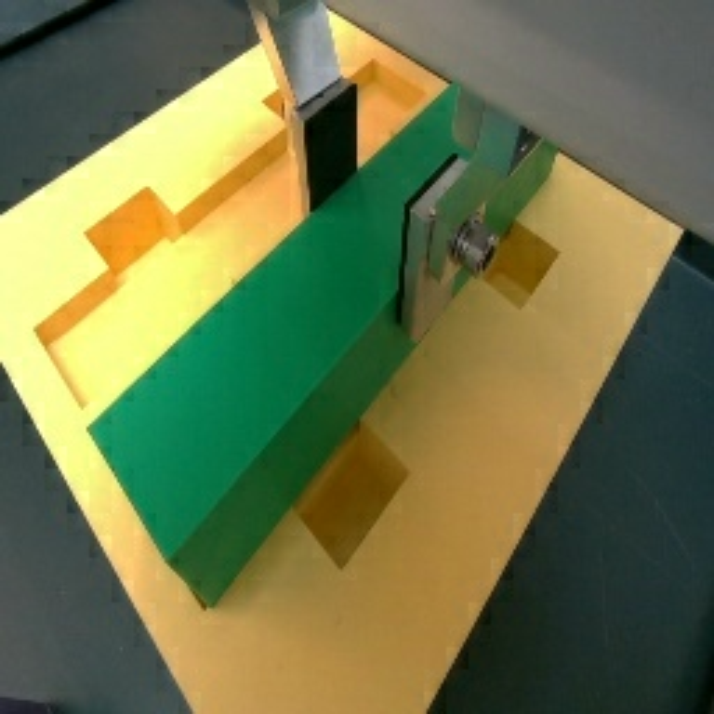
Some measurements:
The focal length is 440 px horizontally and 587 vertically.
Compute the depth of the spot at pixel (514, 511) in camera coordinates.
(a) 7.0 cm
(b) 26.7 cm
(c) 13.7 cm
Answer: (c) 13.7 cm
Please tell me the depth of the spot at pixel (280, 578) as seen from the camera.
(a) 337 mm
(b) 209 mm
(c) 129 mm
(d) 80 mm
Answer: (c) 129 mm
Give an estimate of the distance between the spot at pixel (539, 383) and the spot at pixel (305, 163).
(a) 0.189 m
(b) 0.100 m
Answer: (b) 0.100 m
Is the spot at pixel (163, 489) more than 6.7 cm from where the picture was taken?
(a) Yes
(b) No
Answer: (a) Yes
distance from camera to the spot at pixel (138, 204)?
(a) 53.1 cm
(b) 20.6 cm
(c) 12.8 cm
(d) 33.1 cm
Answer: (b) 20.6 cm
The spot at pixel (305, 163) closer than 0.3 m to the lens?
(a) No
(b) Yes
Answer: (b) Yes
